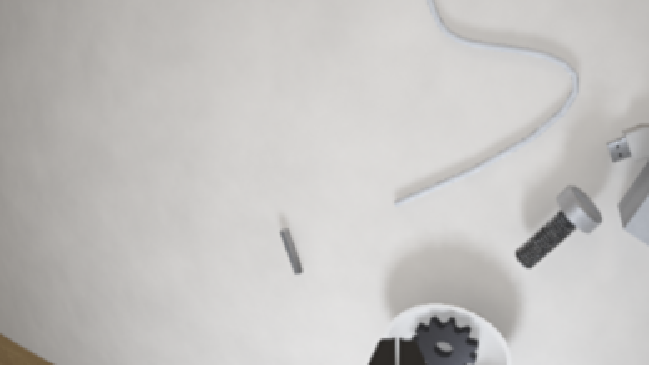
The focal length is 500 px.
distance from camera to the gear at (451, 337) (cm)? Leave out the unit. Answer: 33.9
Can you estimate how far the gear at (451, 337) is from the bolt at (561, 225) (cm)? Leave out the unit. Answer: 12.1
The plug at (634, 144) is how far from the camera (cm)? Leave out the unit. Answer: 24.5
